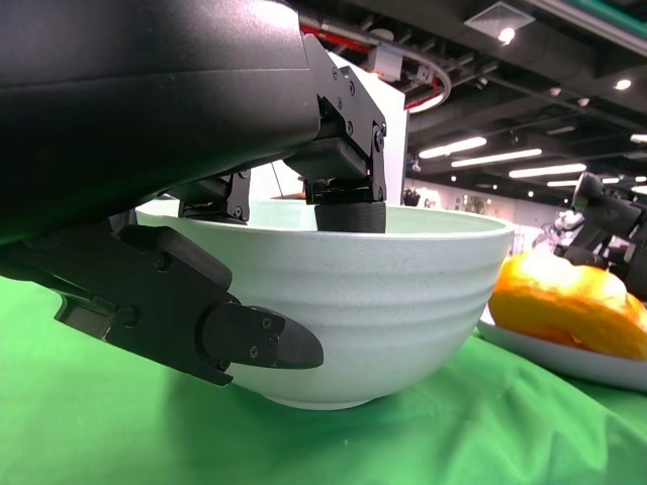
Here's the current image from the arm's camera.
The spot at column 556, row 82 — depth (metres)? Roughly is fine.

5.06 m

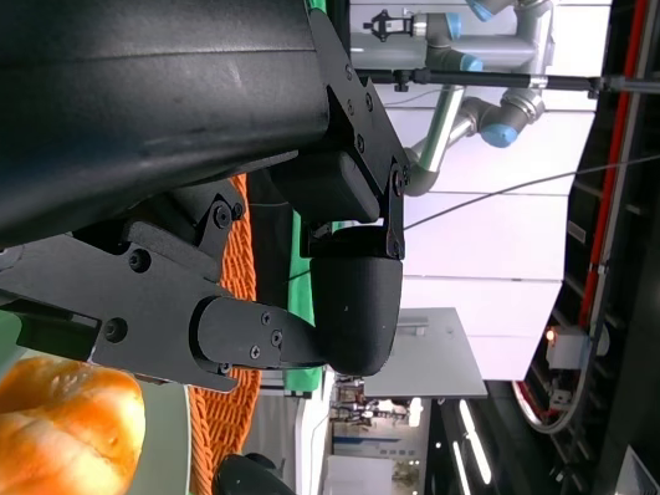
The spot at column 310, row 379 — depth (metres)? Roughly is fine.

1.07 m

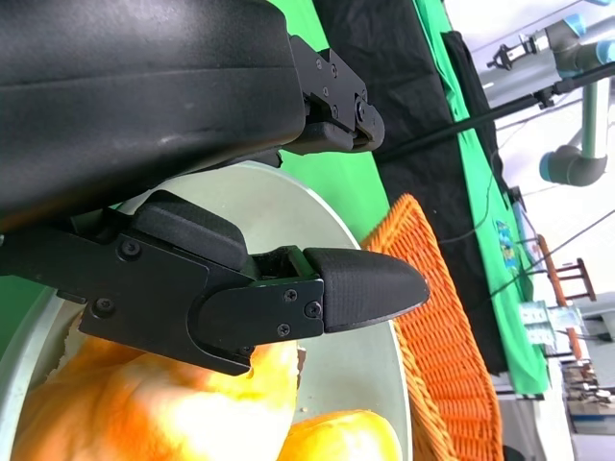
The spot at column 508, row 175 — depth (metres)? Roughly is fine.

1.70 m

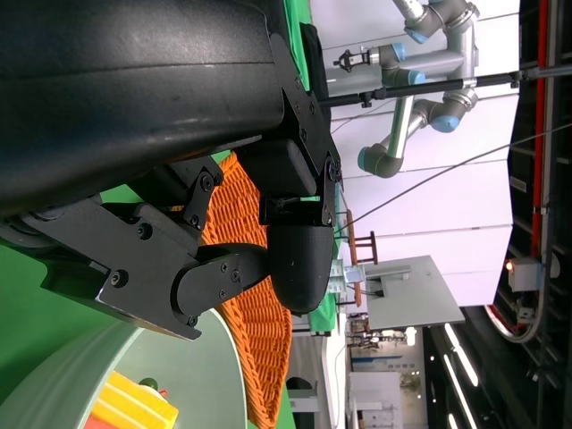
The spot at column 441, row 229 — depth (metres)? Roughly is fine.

2.12 m

